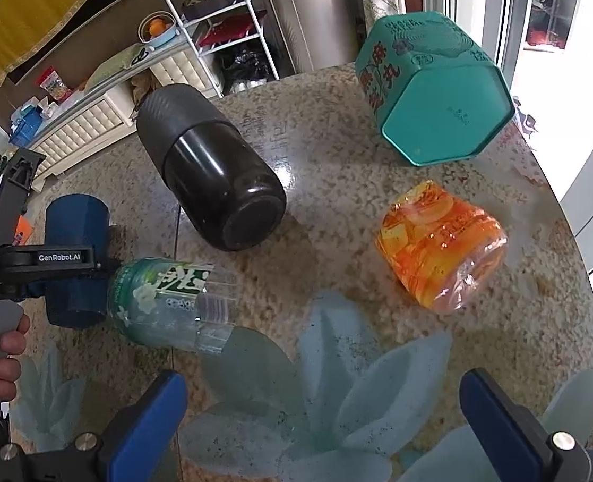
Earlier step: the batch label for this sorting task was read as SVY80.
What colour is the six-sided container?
Teal

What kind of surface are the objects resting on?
They are on a speckled, stone-look surface with a large leaf or petal design.

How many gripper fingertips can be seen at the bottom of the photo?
There are two gripper fingertips.

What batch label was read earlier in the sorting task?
The label was SVY80.

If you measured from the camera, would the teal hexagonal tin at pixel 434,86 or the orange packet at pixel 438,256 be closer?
the orange packet

